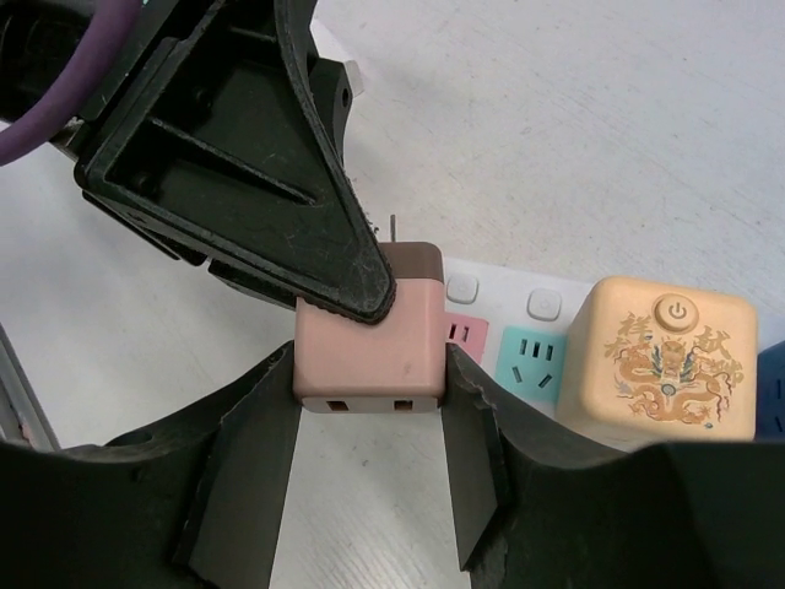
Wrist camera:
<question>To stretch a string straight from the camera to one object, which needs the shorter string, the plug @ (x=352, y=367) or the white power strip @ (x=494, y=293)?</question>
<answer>the plug</answer>
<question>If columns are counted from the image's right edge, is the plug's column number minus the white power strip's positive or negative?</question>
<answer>positive</answer>
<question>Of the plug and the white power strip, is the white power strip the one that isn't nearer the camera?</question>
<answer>yes</answer>
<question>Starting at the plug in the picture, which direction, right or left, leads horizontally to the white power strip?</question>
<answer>right</answer>
